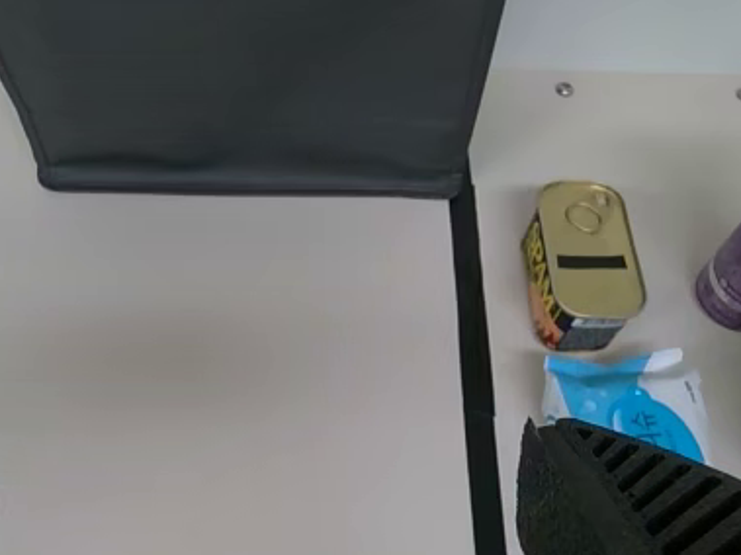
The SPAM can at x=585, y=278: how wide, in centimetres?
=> Somewhere near 6.4 cm.
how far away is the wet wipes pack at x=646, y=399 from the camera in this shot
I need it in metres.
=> Roughly 0.422 m.
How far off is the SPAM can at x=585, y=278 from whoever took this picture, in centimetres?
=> Maybe 46.1 cm.
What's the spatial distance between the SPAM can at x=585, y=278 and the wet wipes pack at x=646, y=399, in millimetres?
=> Straight line: 85 mm.
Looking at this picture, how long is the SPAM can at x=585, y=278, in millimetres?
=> About 108 mm, I think.
